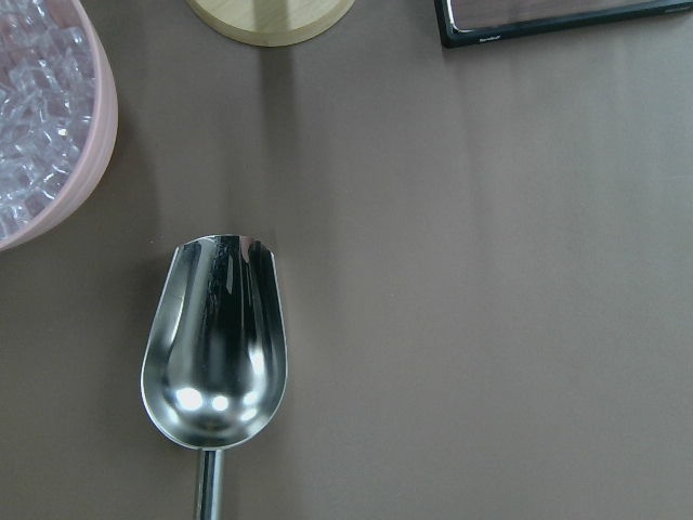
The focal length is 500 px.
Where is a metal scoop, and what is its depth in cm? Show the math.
Position in the image: (214, 358)
Opposite edges: (144, 361), (283, 391)
Size in pixels = sqrt((283 - 144)**2 + (391 - 361)**2) = 142 px
True size ~ 9.8 cm
Distance = focal length * true size / size in pixels = 500 * 9.8 / 142 = 34.5 cm
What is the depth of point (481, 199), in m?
0.391
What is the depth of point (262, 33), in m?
0.378
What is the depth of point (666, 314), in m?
0.395
